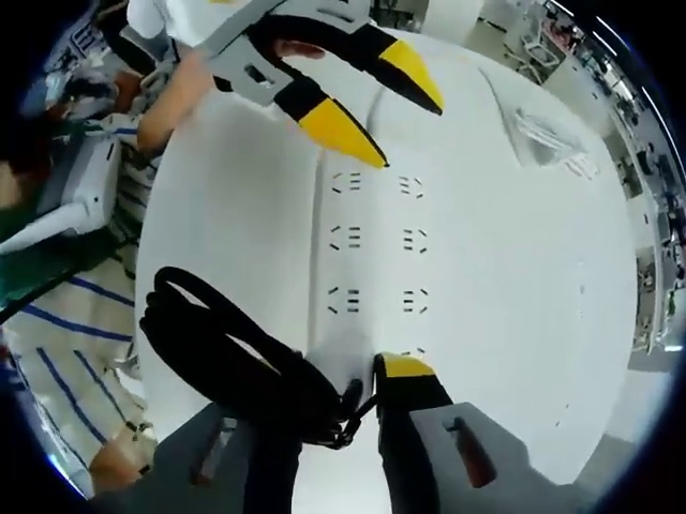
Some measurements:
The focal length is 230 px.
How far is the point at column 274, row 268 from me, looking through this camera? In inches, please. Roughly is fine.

7

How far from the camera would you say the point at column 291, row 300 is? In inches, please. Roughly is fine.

7

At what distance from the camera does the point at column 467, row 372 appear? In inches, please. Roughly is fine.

7

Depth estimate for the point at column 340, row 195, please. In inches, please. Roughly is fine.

7

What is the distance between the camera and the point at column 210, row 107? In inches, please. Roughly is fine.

8

